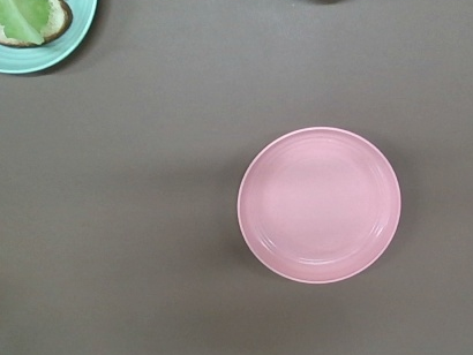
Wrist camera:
Q1. What's the pink plate's width?
A1. 197 mm.

Q2. please estimate depth for the pink plate
A2. 561 mm.

